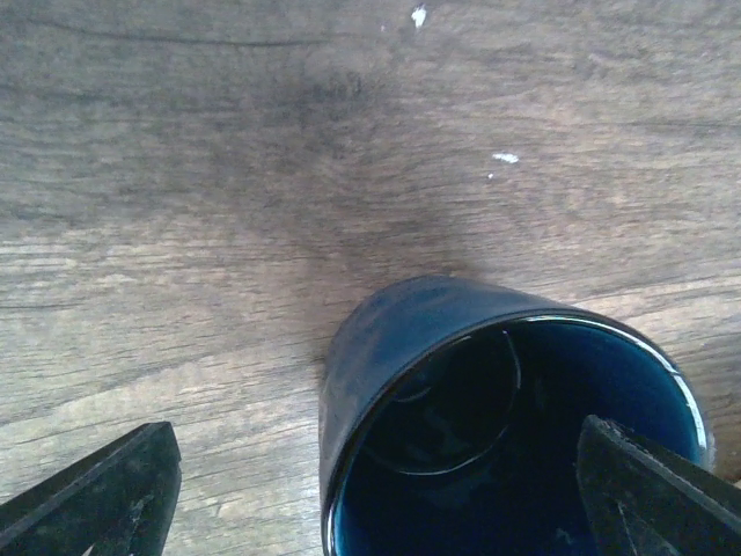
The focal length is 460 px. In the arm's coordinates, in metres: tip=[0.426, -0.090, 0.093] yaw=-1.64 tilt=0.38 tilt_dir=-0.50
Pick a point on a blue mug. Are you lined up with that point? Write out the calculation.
Blue mug: pixel (464, 385)
Spot straight below the gripper: (344, 353)
Error right in the image ≈ 0.047 m
Error up in the image ≈ -0.014 m
Image right, in the arm's axes = (cos(yaw), sin(yaw)) = (cos(-1.64), sin(-1.64)) = (-0.069, -0.998)
Image up, in the arm's axes = (-sin(yaw), cos(yaw)) = (0.998, -0.069)
Move = error right × image right + error up × image up = 0.047 × (-0.069, -0.998) + (-0.014) × (0.998, -0.069) = (-0.017, -0.046) m
Target = tip + move = (0.426, -0.090) + (-0.017, -0.046) = (0.409, -0.136) m
Length of the move = √((-0.017)² + (-0.046)²) = 0.049 m
Lined up (within 0.02 m)? 0.049 ≥ 0.02, so no
